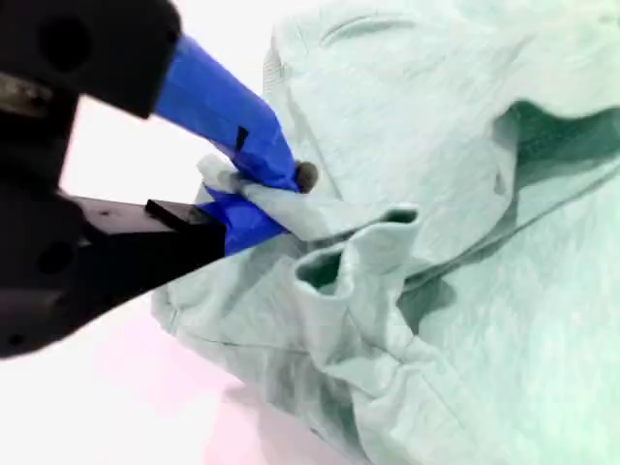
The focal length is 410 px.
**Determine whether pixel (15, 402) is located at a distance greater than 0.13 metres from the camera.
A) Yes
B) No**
A) Yes

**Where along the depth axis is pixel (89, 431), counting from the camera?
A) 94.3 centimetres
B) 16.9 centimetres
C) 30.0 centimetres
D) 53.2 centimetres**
B) 16.9 centimetres

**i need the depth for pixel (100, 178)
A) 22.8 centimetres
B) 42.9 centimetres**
A) 22.8 centimetres

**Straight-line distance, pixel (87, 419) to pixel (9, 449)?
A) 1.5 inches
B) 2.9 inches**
B) 2.9 inches

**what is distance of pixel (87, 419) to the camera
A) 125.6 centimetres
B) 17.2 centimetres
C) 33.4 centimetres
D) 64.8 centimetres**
B) 17.2 centimetres

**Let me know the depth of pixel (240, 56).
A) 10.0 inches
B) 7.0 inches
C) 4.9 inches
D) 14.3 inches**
B) 7.0 inches

